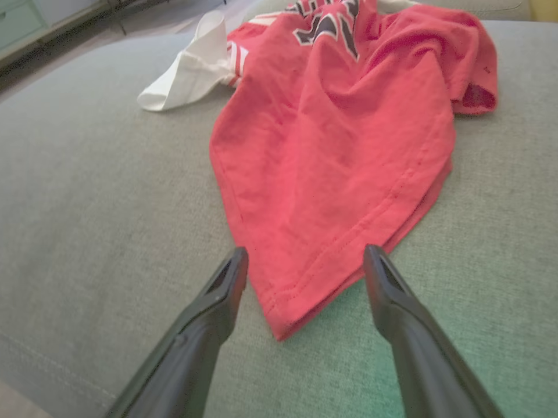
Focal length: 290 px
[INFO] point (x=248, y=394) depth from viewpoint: 12.7 cm
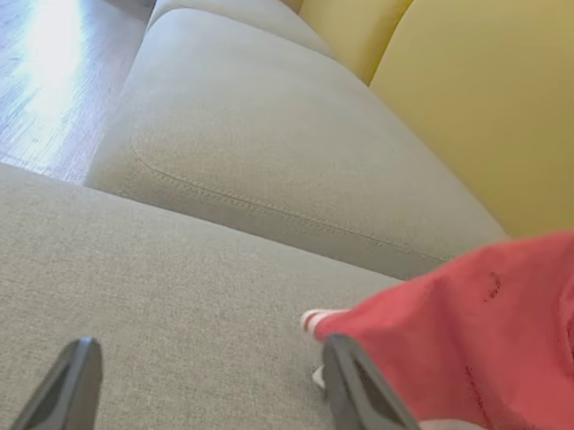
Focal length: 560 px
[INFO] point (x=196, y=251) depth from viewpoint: 37.5 cm
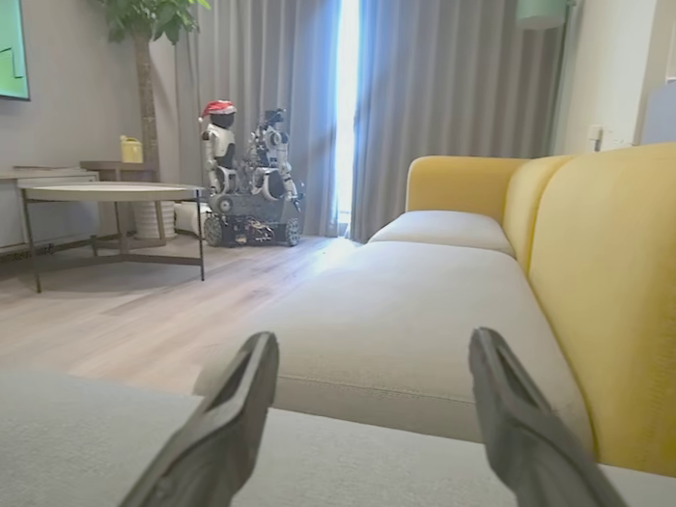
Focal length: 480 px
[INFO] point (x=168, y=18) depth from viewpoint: 327.5 cm
